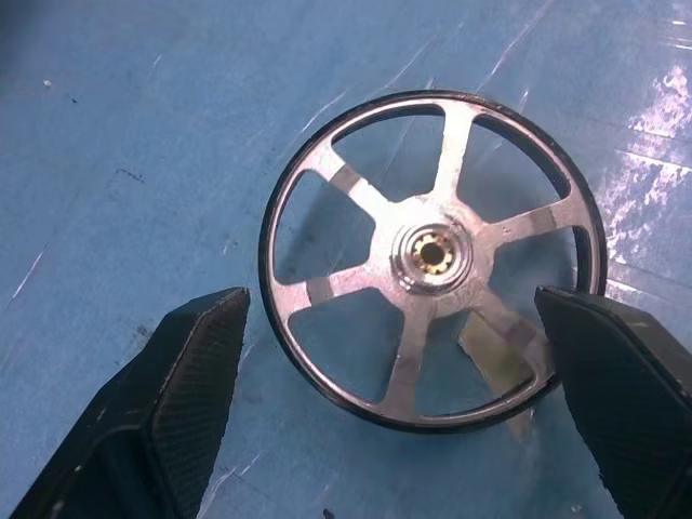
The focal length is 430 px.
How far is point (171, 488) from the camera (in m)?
0.062
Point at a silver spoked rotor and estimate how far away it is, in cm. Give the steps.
Pixel: (434, 249)
Opposite edges: (351, 409), (507, 108)
Size in the image = √((507 - 351)² + (409 - 108)²) = 339 px
Real size ≈ 8.2 cm
Depth = focal length × real size / size in the image = 430 × 8.2 / 339 = 10.4 cm
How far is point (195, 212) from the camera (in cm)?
16.4
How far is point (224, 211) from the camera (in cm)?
16.0
